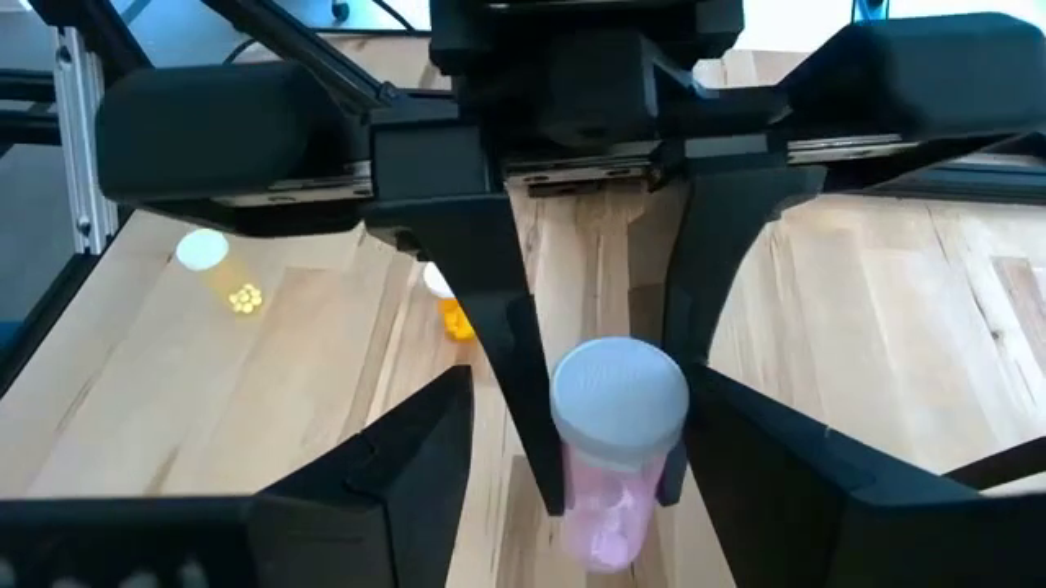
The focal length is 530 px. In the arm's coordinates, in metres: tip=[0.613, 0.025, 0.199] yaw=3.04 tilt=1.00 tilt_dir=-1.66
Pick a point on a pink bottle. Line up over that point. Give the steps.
Pink bottle: pixel (608, 515)
Where the gripper would land: (585, 384)
Offset right in the image ≈ 0.005 m
Offset up in the image ≈ -0.020 m
Image right, in the arm's axes = (cos(yaw), sin(yaw)) = (cos(3.04), sin(3.04)) = (-0.995, 0.101)
Image up, in the arm's axes = (-sin(yaw), cos(yaw)) = (-0.101, -0.995)
Move = offset right · image right + offset up · image up = 0.005 · (-0.995, 0.101) + (-0.020) · (-0.101, -0.995) = (-0.003, 0.020) m
New position = tip + move = (0.613, 0.025) + (-0.003, 0.020) = (0.610, 0.045) m
Distance to move = √((-0.003)² + 0.020²) = 0.02022 m
Lined up before moving (within 0.02 m)? 0.02022 ≥ 0.02, so no
